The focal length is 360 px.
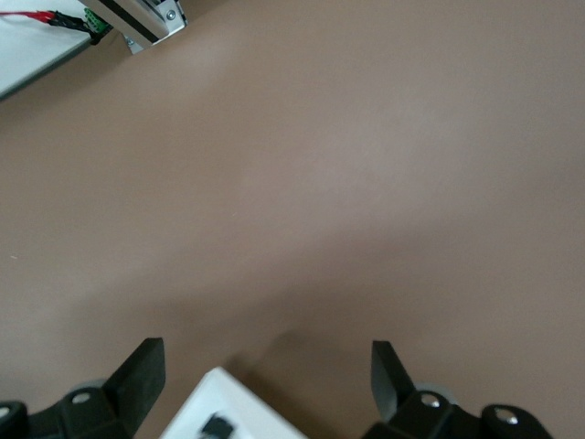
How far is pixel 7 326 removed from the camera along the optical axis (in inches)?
19.13

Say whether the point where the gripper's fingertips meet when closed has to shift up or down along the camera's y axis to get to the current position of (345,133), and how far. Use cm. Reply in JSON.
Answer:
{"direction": "up", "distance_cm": 16.0}

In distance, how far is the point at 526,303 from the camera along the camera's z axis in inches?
15.00

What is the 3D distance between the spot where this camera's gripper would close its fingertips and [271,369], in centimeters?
29.4

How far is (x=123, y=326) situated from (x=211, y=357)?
0.125 m

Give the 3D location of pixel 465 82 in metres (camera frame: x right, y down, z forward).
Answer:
(0.186, -0.150, 0.381)

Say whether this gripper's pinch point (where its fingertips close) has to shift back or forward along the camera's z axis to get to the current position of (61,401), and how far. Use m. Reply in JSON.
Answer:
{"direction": "back", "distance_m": 0.061}

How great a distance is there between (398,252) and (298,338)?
0.514 ft

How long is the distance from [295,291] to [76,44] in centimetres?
41.4

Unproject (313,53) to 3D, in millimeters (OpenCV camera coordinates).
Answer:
(21, -193, 407)

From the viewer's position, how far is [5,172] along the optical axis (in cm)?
47.6

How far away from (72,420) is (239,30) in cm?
42.9

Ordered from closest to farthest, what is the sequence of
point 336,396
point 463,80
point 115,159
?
point 463,80 < point 336,396 < point 115,159

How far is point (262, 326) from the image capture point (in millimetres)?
431

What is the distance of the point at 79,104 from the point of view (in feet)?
1.498

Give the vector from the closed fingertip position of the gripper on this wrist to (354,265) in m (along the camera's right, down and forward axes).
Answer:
(0.079, -0.008, 0.246)

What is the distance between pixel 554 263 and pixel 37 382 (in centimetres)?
66.5

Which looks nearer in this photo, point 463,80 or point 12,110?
point 463,80

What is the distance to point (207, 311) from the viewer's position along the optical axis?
1.447 feet

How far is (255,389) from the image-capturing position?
436mm

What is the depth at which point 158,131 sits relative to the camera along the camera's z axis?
44.2 centimetres

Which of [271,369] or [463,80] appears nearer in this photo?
[463,80]

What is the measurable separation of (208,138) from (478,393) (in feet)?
1.412

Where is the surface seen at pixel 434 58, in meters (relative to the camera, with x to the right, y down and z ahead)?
(0.154, -0.178, 0.386)

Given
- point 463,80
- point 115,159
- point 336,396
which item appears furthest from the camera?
point 115,159

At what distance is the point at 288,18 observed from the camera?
41.0 centimetres

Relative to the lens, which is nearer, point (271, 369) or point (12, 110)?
point (271, 369)
